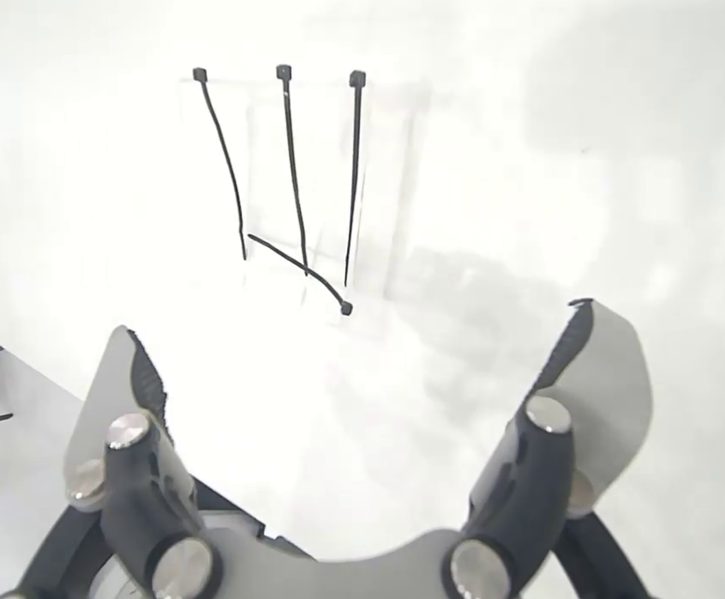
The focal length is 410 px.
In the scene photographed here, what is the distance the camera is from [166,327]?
10.82 inches

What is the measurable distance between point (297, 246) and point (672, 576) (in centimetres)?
23.4

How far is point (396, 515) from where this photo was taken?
0.226 meters

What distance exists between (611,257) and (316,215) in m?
0.131

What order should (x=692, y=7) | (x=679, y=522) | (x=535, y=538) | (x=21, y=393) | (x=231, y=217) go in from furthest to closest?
1. (x=21, y=393)
2. (x=231, y=217)
3. (x=679, y=522)
4. (x=692, y=7)
5. (x=535, y=538)

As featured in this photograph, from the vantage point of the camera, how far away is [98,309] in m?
0.306

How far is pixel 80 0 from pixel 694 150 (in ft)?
1.055

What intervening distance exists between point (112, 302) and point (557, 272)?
30.8 cm

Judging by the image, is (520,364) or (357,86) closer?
(357,86)

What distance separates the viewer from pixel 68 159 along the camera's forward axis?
0.890ft

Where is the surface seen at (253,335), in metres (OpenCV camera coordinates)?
(-0.068, 0.023, 0.241)

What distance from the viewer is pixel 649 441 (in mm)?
165

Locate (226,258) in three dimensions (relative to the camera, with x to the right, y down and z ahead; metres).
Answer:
(-0.082, -0.025, 0.234)

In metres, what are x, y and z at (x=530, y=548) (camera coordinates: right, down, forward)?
(0.028, 0.041, 0.063)

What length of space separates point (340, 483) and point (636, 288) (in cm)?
18.9

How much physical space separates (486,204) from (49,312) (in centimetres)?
38.7

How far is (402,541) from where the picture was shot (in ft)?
0.748

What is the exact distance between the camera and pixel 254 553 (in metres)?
0.065

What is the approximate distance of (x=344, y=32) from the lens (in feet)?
0.561

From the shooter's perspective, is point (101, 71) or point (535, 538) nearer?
point (535, 538)

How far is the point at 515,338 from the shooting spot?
177 mm

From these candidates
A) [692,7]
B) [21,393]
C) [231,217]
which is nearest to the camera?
[692,7]

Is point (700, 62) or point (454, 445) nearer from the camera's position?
point (700, 62)
